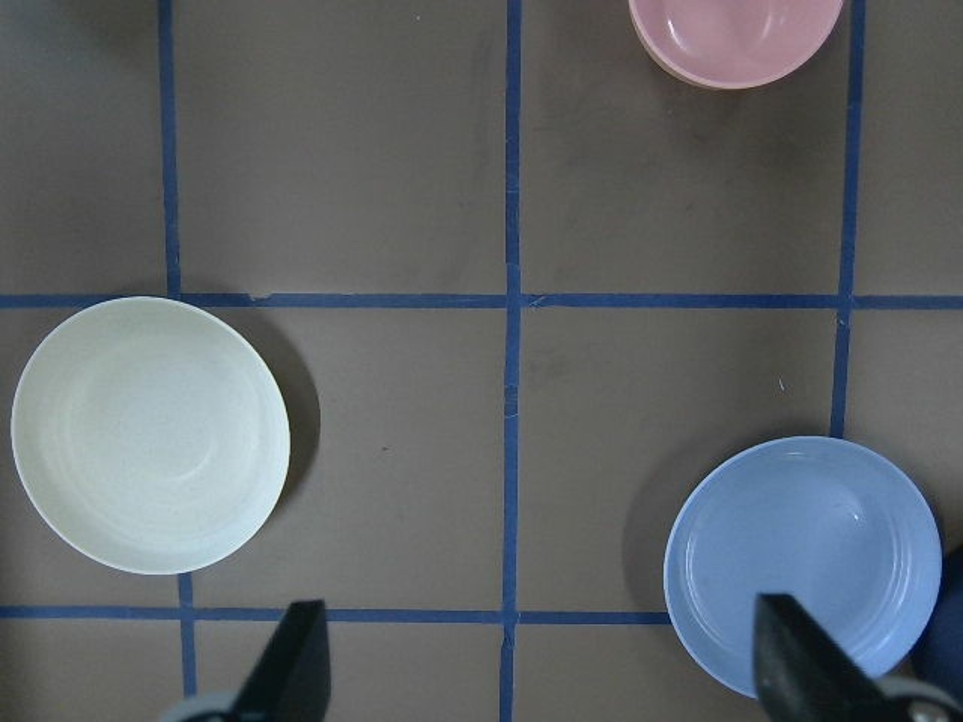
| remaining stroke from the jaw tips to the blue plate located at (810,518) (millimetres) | 347 |
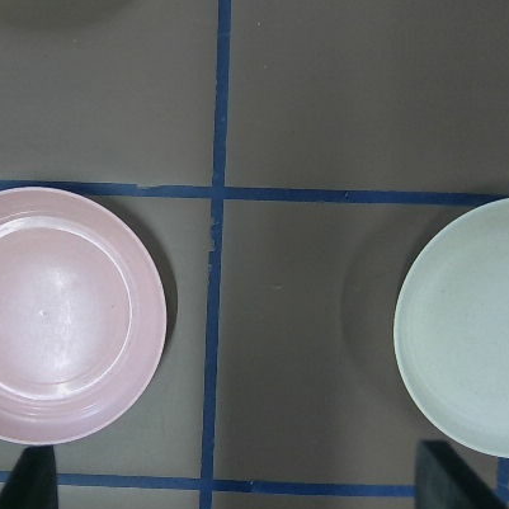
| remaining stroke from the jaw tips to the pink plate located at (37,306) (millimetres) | 319 |
